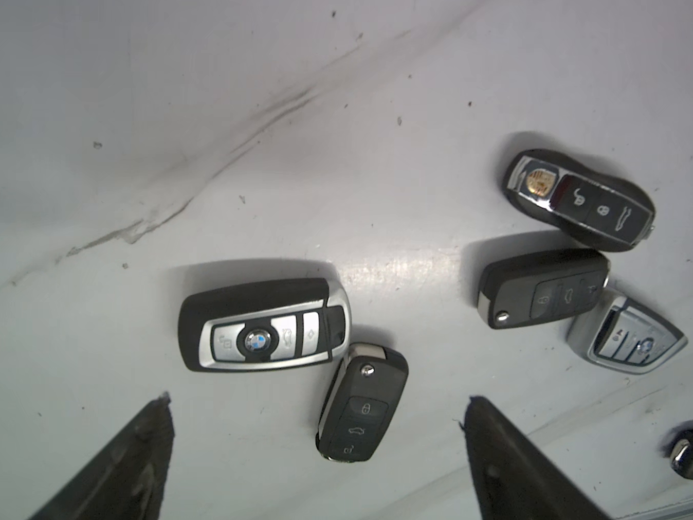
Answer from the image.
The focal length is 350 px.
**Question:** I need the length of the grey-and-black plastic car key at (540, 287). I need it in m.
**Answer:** 0.07 m

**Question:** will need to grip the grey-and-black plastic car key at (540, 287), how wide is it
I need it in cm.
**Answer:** 3 cm

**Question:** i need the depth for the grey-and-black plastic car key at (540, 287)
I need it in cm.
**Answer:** 17 cm

